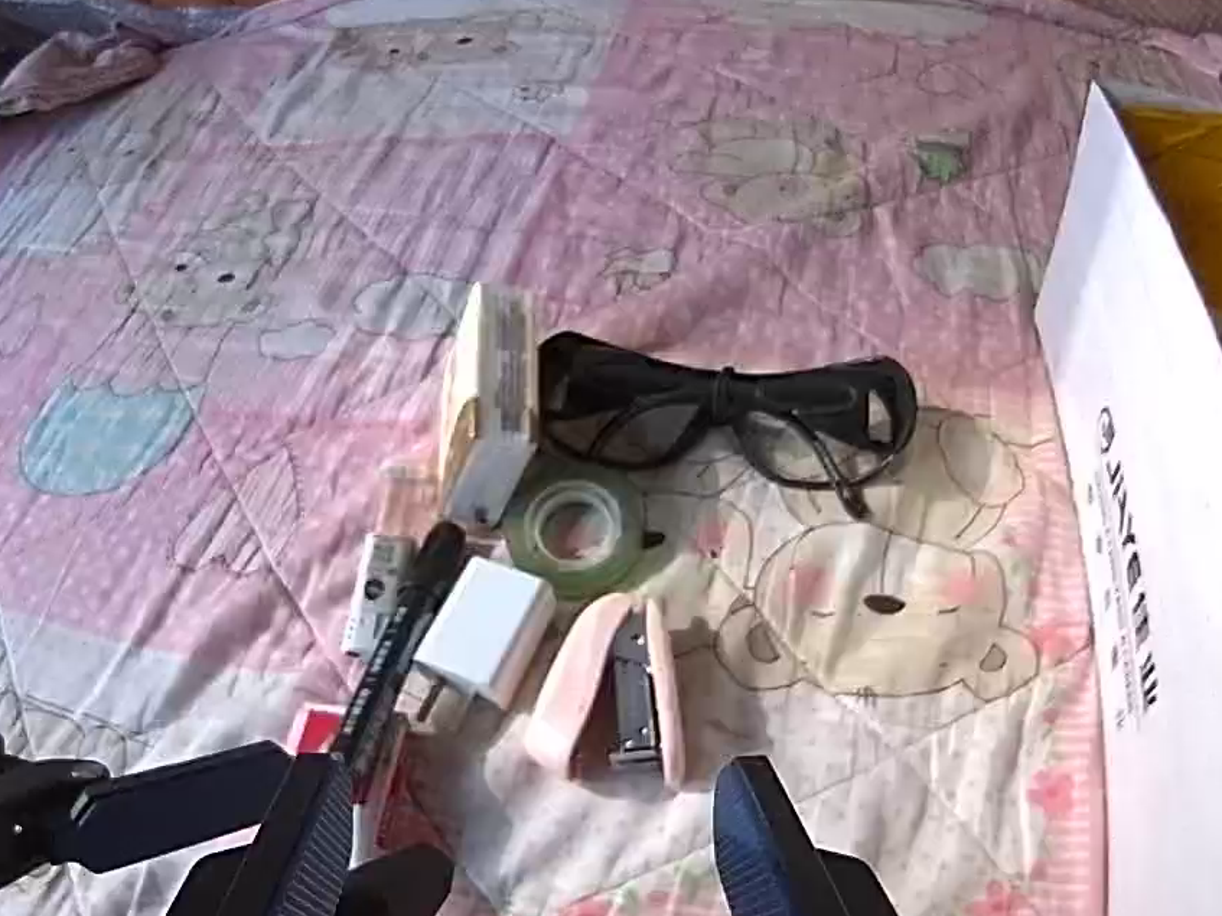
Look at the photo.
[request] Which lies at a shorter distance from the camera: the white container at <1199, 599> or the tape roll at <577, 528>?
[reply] white container
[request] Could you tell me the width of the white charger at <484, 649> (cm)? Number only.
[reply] 3.4
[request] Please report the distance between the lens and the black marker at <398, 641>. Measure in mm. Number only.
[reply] 282
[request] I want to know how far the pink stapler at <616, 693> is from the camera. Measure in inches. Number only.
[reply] 10.7
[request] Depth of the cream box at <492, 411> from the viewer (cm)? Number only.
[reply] 28.8
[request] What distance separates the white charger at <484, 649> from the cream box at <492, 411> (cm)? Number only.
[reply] 7.7
